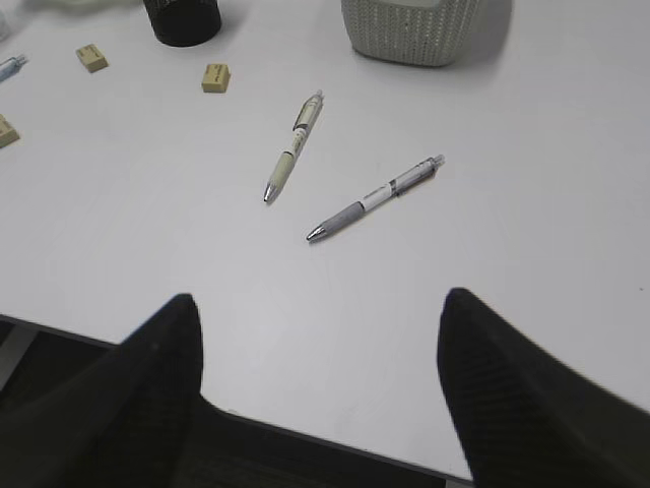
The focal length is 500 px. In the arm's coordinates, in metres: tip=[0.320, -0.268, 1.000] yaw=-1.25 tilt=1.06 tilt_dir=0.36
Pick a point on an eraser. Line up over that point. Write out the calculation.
Eraser: pixel (217, 73)
Where the gripper would land: (342, 483)
Error right in the picture: about -0.110 m
Error up in the picture: about 0.372 m
Picture right, in the arm's axes = (cos(yaw), sin(yaw)) = (cos(-1.25), sin(-1.25)) = (0.315, -0.949)
Picture up, in the arm's axes = (-sin(yaw), cos(yaw)) = (0.949, 0.315)
Move = error right * picture right + error up * picture up = -0.110 * (0.315, -0.949) + 0.372 * (0.949, 0.315) = (0.318, 0.222) m
Goal = tip + move = (0.320, -0.268) + (0.318, 0.222) = (0.638, -0.046) m
Distance to move = sqrt(0.318^2 + 0.222^2) = 0.388 m
Lined up before the move (within 0.02 m)? 0.388 >= 0.02, so no
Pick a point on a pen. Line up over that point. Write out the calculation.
Pen: pixel (428, 168)
Where the gripper would land: (342, 483)
Error right in the picture: about 0.083 m
Error up in the picture: about 0.236 m
Picture right, in the arm's axes = (cos(yaw), sin(yaw)) = (cos(-1.25), sin(-1.25)) = (0.315, -0.949)
Picture up, in the arm's axes = (-sin(yaw), cos(yaw)) = (0.949, 0.315)
Move = error right * picture right + error up * picture up = 0.083 * (0.315, -0.949) + 0.236 * (0.949, 0.315) = (0.250, -0.004) m
Goal = tip + move = (0.320, -0.268) + (0.250, -0.004) = (0.570, -0.272) m
Distance to move = sqrt(0.250^2 + (-0.004)^2) = 0.250 m
Lined up before the move (within 0.02 m)? 0.250 >= 0.02, so no
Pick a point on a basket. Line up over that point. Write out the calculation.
Basket: pixel (396, 31)
Where the gripper would land: (342, 483)
Error right in the picture: about 0.069 m
Error up in the picture: about 0.381 m
Picture right, in the arm's axes = (cos(yaw), sin(yaw)) = (cos(-1.25), sin(-1.25)) = (0.315, -0.949)
Picture up, in the arm's axes = (-sin(yaw), cos(yaw)) = (0.949, 0.315)
Move = error right * picture right + error up * picture up = 0.069 * (0.315, -0.949) + 0.381 * (0.949, 0.315) = (0.383, 0.055) m
Goal = tip + move = (0.320, -0.268) + (0.383, 0.055) = (0.703, -0.213) m
Distance to move = sqrt(0.383^2 + 0.055^2) = 0.387 m
Lined up before the move (within 0.02 m)? 0.387 >= 0.02, so no
